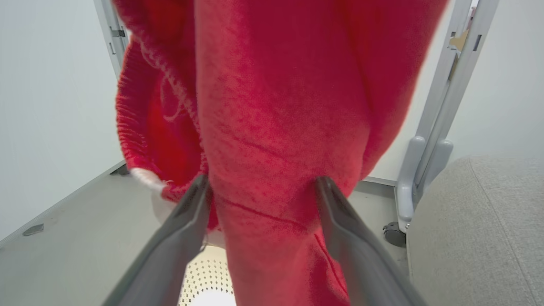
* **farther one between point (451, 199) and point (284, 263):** Point (451, 199).
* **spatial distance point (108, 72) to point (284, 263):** 89.8 centimeters.
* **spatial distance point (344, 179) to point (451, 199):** 39.8 centimeters.
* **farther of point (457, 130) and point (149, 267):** Point (457, 130).
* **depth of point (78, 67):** 69.2 centimeters.
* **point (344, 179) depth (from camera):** 12.7 centimeters.
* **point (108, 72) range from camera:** 78.4 centimeters.
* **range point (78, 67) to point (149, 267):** 85.9 centimeters.
